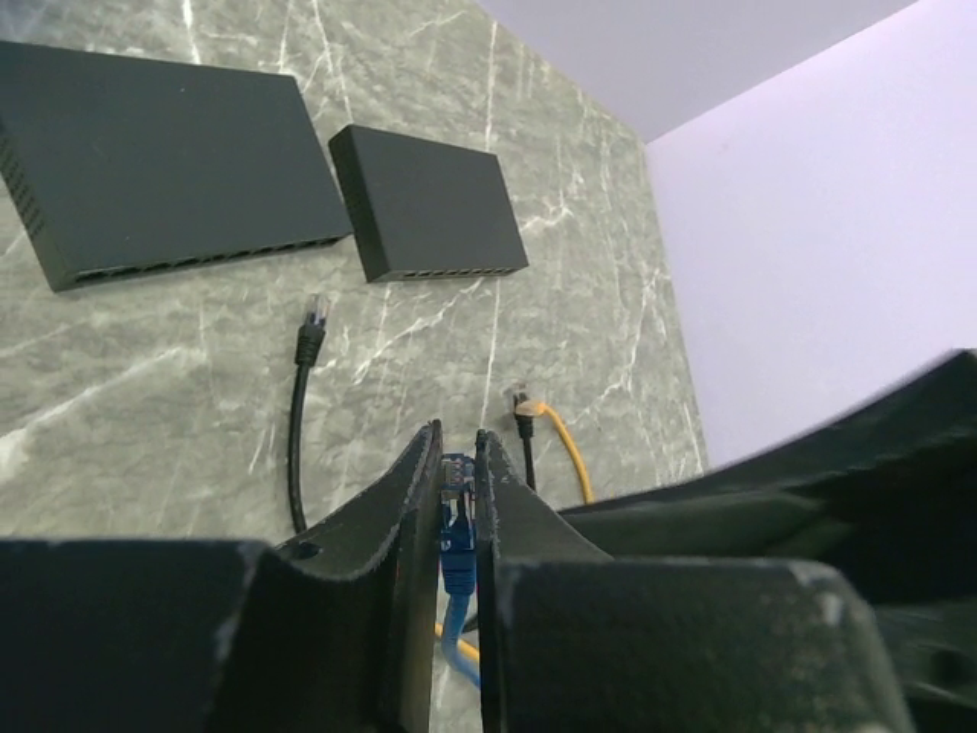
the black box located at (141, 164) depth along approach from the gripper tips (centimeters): 16.3
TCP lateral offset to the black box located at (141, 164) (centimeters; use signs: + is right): -15.5
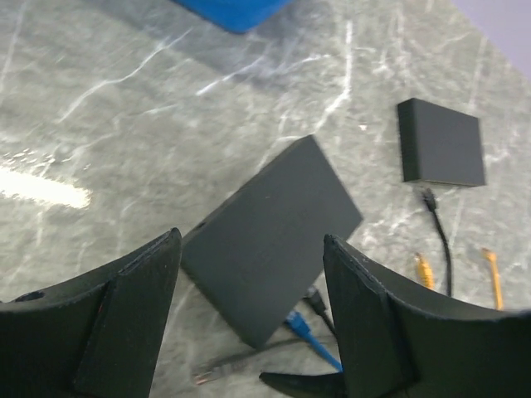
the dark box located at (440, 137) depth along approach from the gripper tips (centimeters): 24.2
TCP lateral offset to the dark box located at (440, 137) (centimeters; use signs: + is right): 22.4
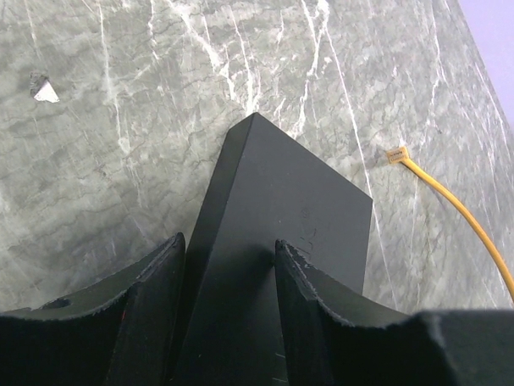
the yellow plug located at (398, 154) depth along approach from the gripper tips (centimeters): 13.5
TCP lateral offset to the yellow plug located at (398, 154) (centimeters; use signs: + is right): 13.9
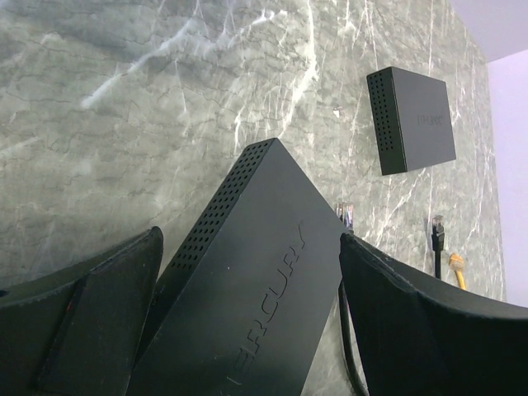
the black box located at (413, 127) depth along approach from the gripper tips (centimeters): 17.9
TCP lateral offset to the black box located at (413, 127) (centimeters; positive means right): 15.3
